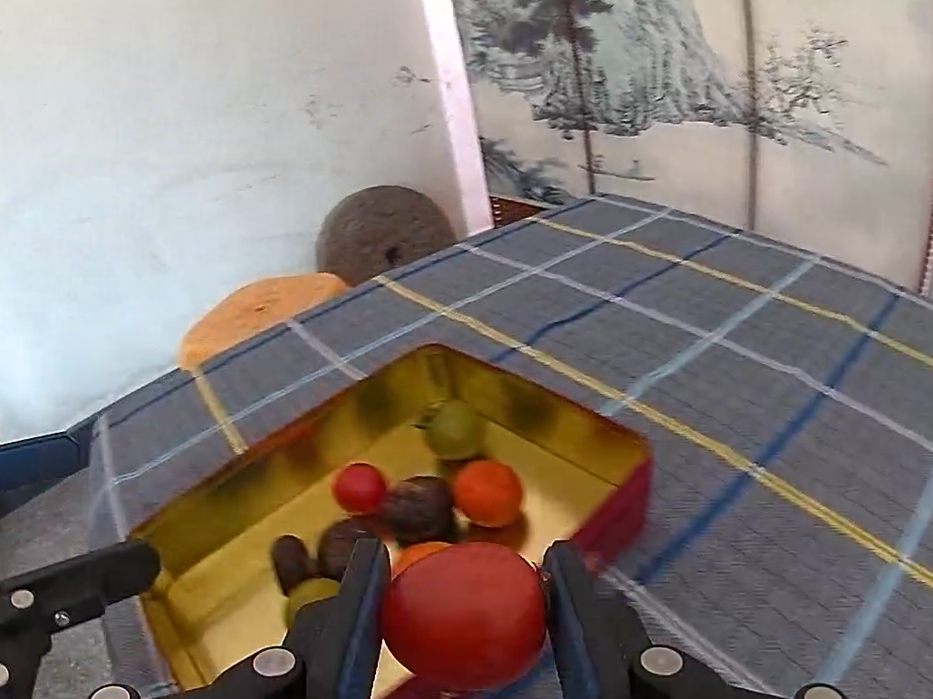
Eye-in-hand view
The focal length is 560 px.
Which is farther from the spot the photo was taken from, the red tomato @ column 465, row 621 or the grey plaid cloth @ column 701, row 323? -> The grey plaid cloth.
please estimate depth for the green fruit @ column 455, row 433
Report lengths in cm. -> 32.2 cm.
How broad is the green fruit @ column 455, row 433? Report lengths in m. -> 0.035 m.
